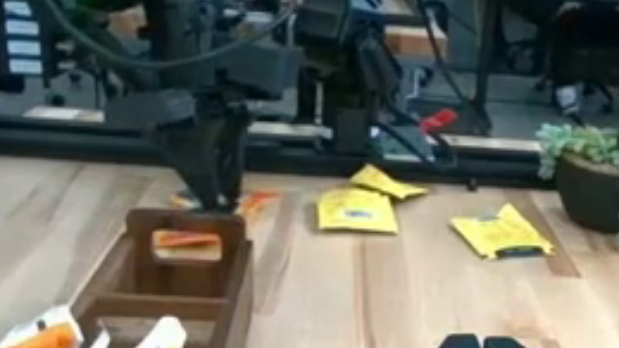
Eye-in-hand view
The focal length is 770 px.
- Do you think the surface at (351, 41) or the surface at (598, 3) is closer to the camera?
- The surface at (351, 41)
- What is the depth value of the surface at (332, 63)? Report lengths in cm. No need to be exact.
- 74 cm
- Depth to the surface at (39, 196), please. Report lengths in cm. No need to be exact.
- 68 cm
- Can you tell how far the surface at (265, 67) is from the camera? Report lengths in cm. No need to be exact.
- 60 cm
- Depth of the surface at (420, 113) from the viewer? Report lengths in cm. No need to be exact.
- 80 cm
